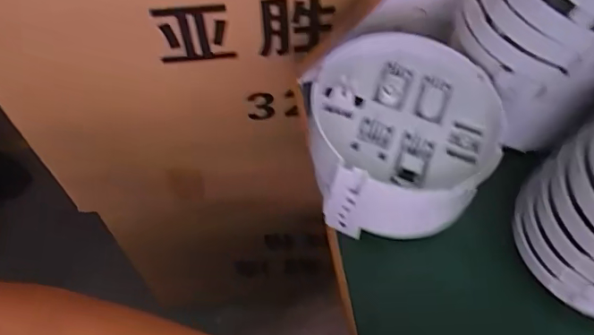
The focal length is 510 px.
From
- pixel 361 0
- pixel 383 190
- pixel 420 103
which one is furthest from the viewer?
pixel 361 0

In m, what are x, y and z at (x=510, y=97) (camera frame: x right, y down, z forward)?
(0.127, -0.042, 0.307)

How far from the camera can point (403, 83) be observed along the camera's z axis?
30.1 cm

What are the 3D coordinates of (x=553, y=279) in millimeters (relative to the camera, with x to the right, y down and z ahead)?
(145, 63, 295)

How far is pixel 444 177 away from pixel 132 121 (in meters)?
0.334

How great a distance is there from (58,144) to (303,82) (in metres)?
0.274

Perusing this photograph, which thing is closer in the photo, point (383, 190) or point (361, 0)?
point (383, 190)

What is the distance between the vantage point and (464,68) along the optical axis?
0.306 metres

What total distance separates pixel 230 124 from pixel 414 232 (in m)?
0.266

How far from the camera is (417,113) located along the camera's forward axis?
29.4 centimetres

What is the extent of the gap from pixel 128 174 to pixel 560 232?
441 mm

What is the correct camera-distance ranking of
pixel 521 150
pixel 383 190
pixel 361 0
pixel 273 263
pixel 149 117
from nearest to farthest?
pixel 383 190, pixel 521 150, pixel 361 0, pixel 149 117, pixel 273 263

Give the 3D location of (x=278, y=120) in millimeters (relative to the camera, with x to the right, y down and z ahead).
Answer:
(-19, -49, 530)

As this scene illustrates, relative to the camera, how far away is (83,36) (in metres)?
0.413

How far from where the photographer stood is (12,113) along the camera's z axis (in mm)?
476

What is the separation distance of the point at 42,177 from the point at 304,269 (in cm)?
72.7

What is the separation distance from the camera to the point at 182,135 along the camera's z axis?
523 millimetres

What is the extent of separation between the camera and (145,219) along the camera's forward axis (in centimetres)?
72.3

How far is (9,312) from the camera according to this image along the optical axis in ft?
1.029

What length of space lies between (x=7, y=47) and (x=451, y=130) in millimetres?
357

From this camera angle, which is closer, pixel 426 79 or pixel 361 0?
pixel 426 79

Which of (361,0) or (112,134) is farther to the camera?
(112,134)

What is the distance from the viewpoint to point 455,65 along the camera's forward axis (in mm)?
308
